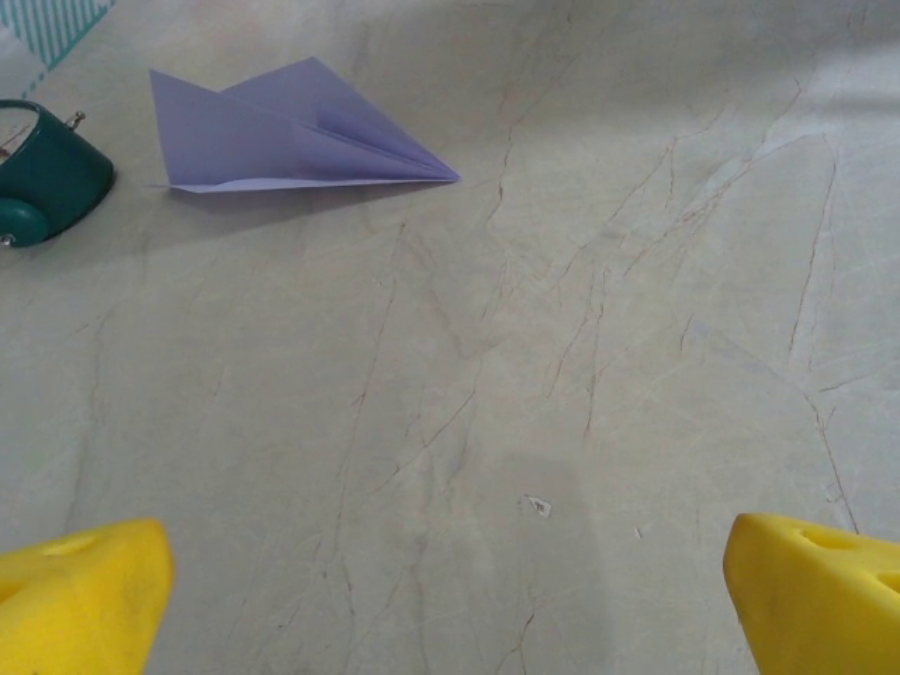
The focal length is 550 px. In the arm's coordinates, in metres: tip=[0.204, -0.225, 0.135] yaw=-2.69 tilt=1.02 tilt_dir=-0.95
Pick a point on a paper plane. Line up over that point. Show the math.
Paper plane: pixel (281, 135)
Going straight down, the gripper lands at: (537, 611)
Offset right in the picture ~ -0.115 m
Offset up in the picture ~ 0.239 m
Picture right, in the arm's axes = (cos(yaw), sin(yaw)) = (cos(-2.69), sin(-2.69)) = (-0.900, -0.436)
Picture up, in the arm's axes = (-sin(yaw), cos(yaw)) = (0.436, -0.900)
Move = offset right * picture right + offset up * picture up = -0.115 * (-0.900, -0.436) + 0.239 * (0.436, -0.900) = (0.208, -0.165) m
Target = tip + move = (0.204, -0.225) + (0.208, -0.165) = (0.412, -0.390) m
Distance to move = sqrt(0.208**2 + (-0.165)**2) = 0.265 m
Lined up already (within 0.02 m)? 0.265 >= 0.02, so no
